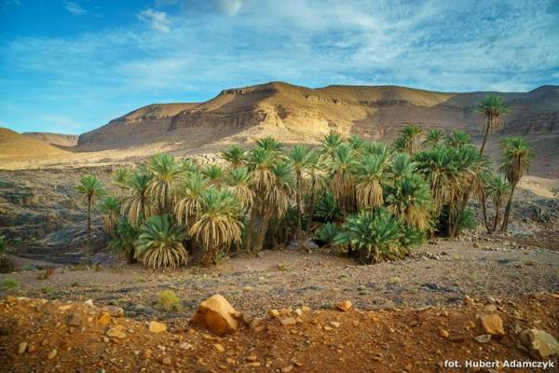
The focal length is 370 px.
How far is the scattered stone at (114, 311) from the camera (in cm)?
608.8
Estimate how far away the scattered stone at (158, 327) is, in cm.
551.2
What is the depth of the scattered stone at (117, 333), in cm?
507.8
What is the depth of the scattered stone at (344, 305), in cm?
626.0
